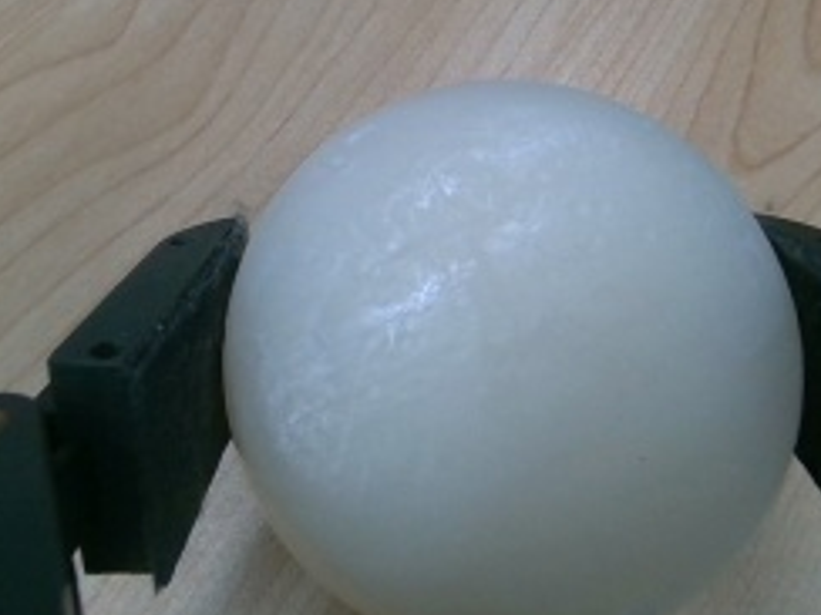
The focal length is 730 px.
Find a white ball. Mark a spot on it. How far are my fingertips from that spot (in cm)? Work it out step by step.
Where the fingertips would meet: pixel (483, 270), depth ≈ 11.4 cm
White ball: pixel (516, 347), depth ≈ 6.9 cm
Ahead = object depth − fingertip depth = 6.9 − 11.4 = -4.5 cm
Right of the fingertips ≈ -0.1 cm
Down from the fingertips ≈ 0.4 cm
Total distance = √(ahead² + right² + down²) = √((-4.5)² + (-0.1)² + 0.4²) = 4.5 cm
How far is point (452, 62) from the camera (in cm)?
14.6
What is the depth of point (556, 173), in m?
0.076
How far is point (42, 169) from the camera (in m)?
0.139
